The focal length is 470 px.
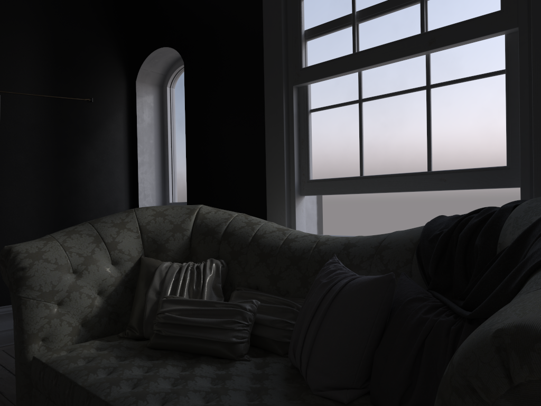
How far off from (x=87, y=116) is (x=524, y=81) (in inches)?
146

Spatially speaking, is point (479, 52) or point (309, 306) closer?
point (309, 306)

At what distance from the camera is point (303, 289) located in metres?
2.24

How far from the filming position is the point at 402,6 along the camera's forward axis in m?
2.53

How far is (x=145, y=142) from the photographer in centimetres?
476

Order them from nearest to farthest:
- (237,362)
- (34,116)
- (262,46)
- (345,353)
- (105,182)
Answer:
(345,353) < (237,362) < (262,46) < (34,116) < (105,182)

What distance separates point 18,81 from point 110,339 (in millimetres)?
2710

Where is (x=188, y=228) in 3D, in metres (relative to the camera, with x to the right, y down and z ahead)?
(-0.48, 0.09, 2.78)

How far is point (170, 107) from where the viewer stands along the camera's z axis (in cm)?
486

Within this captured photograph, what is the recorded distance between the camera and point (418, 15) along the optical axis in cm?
247

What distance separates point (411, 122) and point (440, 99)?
0.63ft

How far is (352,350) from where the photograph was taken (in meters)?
1.60

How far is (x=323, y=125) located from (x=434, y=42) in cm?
85

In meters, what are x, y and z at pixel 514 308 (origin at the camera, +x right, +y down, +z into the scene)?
(0.41, 0.16, 0.78)

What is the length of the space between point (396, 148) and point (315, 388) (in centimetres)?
151

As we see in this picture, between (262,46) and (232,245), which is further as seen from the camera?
(262,46)

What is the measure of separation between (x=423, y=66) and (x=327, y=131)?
2.31 ft

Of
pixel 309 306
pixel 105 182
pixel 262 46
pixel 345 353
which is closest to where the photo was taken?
pixel 345 353

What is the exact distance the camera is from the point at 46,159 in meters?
4.17

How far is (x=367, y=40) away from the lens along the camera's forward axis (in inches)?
106

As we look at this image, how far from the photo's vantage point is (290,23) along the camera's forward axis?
3.07 m

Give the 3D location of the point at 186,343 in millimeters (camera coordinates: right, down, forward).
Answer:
(-377, 586, 2098)

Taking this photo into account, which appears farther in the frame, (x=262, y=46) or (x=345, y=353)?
(x=262, y=46)
